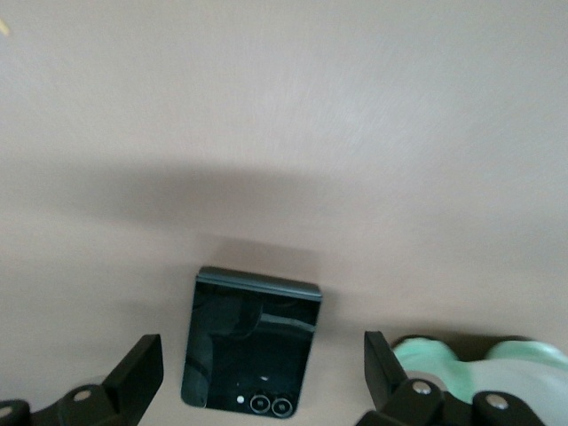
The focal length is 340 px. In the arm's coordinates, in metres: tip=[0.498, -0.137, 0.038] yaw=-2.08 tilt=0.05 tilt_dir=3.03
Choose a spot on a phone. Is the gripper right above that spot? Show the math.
Phone: pixel (250, 350)
Spot straight below the gripper: (265, 317)
Gap right in the picture: about -0.009 m
Gap up in the picture: about -0.020 m
Picture right, in the arm's axes = (cos(yaw), sin(yaw)) = (cos(-2.08), sin(-2.08)) = (-0.487, -0.873)
Picture up, in the arm's axes = (-sin(yaw), cos(yaw)) = (0.873, -0.487)
Move = gap right * picture right + gap up * picture up = -0.009 * (-0.487, -0.873) + (-0.020) * (0.873, -0.487) = (-0.013, 0.018) m
Target = tip + move = (0.498, -0.137) + (-0.013, 0.018) = (0.485, -0.119) m
Length of the move = sqrt((-0.013)^2 + 0.018^2) = 0.022 m
Lined up (within 0.02 m)? 0.022 >= 0.02, so no
